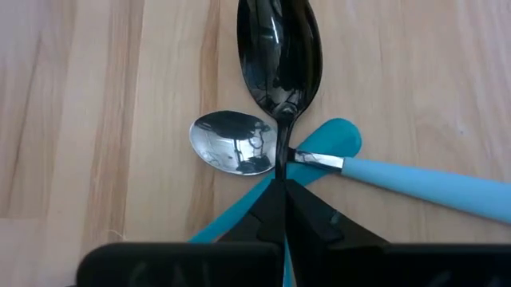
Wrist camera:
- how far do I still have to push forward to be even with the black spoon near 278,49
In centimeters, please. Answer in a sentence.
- The approach-axis offset between the TCP and the black spoon near 278,49 is 2.5 centimeters.
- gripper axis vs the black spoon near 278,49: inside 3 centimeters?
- No.
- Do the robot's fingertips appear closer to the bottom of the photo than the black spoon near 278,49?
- Yes.
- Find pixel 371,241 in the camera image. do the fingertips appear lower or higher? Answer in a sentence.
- The fingertips are higher in the camera image.
